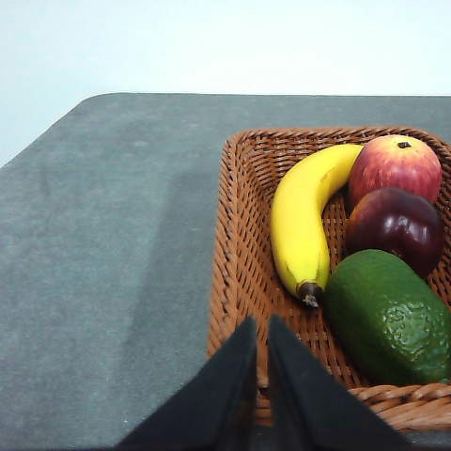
[INFO] the dark maroon fruit @ (x=395, y=228) lateral displacement from the jaws: 85 mm to the right.
[INFO] the banana @ (x=301, y=221) sideways correction: 26 mm to the right.
[INFO] the brown woven wicker basket @ (x=237, y=243) distance from fingertips: 136 mm.
[INFO] the avocado @ (x=391, y=317) sideways correction: 64 mm to the right.
[INFO] the dark maroon fruit @ (x=395, y=228) ahead of fingertips along the approach axis: 154 mm.
[INFO] the banana @ (x=301, y=221) offset from the jaw tips along pointing direction: 181 mm.
